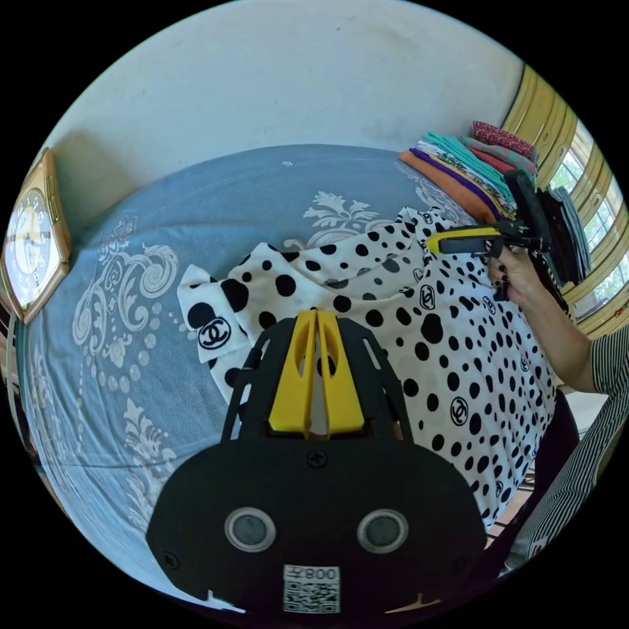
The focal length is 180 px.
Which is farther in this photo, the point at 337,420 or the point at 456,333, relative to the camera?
the point at 456,333

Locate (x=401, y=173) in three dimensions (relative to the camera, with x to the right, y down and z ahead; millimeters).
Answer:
(274, -473, 443)

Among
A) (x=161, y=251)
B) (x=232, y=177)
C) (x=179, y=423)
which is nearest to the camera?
(x=179, y=423)

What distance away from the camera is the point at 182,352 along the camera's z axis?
181mm

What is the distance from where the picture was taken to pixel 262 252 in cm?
20.6

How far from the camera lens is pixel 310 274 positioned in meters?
0.231

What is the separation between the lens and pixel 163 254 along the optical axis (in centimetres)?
22.1

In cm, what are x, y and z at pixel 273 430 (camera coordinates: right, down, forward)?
(-1.7, 4.2, 6.1)

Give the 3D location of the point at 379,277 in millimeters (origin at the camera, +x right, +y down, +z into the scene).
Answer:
(90, -63, 257)

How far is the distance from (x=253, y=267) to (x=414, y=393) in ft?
0.801

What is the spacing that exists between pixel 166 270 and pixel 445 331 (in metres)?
0.429

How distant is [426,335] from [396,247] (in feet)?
0.527

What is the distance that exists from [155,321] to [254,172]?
0.366 m

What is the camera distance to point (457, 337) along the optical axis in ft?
0.780

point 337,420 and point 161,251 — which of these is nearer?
point 337,420

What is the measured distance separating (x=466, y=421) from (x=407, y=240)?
31.8 centimetres

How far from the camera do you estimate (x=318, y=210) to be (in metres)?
0.294

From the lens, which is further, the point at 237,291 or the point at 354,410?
the point at 237,291

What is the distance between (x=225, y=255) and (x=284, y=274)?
0.332ft

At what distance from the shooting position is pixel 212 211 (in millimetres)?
261

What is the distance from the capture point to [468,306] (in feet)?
0.867

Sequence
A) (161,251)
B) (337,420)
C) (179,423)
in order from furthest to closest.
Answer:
(161,251)
(179,423)
(337,420)

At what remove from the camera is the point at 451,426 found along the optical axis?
18.6 cm
